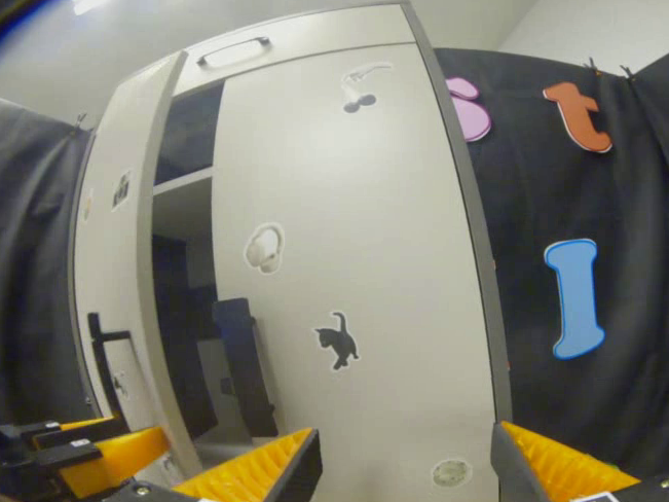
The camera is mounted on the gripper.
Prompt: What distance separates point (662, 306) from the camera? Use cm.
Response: Approximately 51.0 centimeters.

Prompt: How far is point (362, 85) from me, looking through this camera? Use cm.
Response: Approximately 34.3 centimeters.

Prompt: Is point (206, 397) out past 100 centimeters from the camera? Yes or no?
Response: No.

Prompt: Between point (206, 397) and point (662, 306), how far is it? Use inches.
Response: Approximately 44.5 inches.

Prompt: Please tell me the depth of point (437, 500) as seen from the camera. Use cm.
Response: Approximately 23.9 centimeters.

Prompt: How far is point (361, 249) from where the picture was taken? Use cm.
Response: Approximately 30.1 centimeters.

